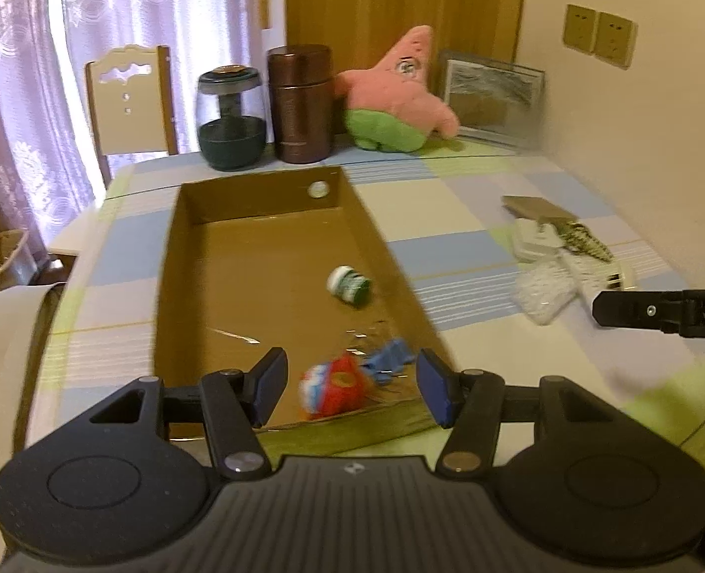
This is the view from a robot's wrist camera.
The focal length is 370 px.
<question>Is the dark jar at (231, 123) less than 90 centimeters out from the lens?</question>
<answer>yep</answer>
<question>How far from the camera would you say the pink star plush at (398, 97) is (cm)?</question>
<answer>54.6 centimeters</answer>
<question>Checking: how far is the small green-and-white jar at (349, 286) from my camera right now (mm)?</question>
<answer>360 millimeters</answer>
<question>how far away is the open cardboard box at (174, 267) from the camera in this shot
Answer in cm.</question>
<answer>34.2 centimeters</answer>
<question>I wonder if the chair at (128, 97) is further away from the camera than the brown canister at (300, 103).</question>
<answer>yep</answer>
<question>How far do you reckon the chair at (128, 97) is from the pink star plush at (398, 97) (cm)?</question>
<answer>98.3 centimeters</answer>
